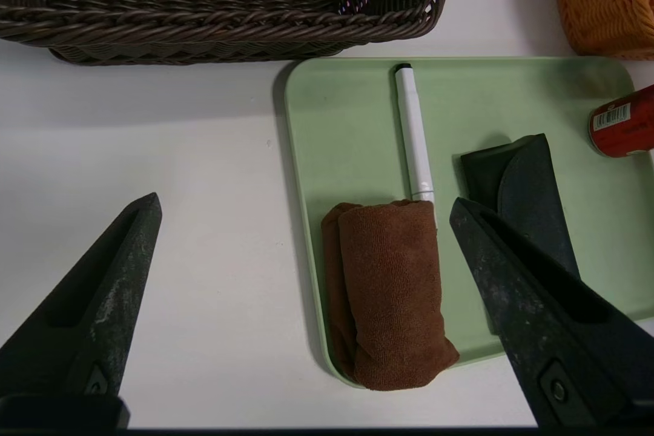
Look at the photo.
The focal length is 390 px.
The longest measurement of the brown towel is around 124 millimetres.
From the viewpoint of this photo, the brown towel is 255 millimetres away.
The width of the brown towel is 80 millimetres.
